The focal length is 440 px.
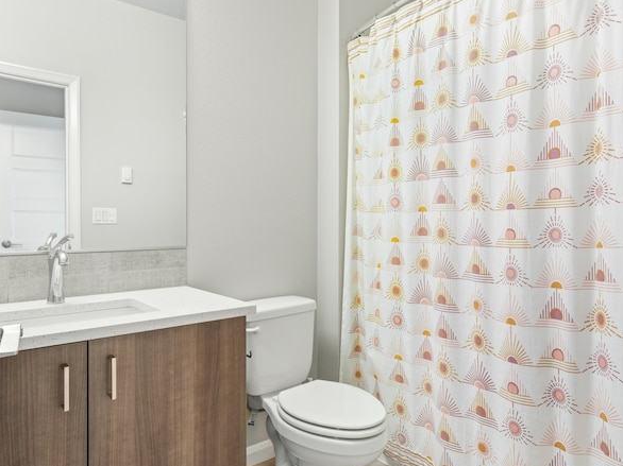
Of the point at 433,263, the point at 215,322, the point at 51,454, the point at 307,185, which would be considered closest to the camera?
the point at 51,454

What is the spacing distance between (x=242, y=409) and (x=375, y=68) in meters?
1.54

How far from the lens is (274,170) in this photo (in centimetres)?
214

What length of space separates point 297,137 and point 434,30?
2.68 feet

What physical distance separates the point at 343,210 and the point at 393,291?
1.66ft

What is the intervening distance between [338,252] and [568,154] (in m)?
1.16

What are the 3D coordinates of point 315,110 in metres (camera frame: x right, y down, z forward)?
(0.02, -0.64, 2.29)

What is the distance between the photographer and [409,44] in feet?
5.93

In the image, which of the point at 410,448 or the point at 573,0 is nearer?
the point at 573,0

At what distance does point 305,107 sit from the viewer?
7.38 feet

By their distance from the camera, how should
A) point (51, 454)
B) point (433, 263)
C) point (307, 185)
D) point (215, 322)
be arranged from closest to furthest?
point (51, 454)
point (215, 322)
point (433, 263)
point (307, 185)

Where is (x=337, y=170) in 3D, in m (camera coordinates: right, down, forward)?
(0.13, -0.31, 2.19)

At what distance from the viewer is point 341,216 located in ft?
7.19

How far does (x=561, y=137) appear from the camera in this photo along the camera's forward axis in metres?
1.30

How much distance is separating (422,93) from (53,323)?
1602mm

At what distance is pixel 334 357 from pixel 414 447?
1.95ft

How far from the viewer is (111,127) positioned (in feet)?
5.68

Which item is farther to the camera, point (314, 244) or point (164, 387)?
point (314, 244)

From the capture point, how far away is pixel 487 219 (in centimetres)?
151

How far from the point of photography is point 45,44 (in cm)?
160

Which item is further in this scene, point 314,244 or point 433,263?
point 314,244

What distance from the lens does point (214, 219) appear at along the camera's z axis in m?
1.95

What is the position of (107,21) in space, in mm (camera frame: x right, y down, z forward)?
(-785, -817, 1708)
